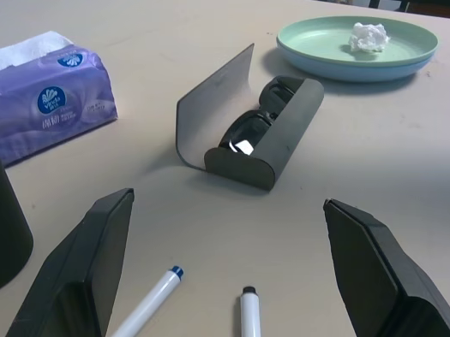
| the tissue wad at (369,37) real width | 4.7 cm. |
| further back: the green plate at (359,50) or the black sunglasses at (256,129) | The green plate. |
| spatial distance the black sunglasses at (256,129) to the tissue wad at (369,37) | 27.9 cm. |
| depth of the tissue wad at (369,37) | 43.5 cm. |
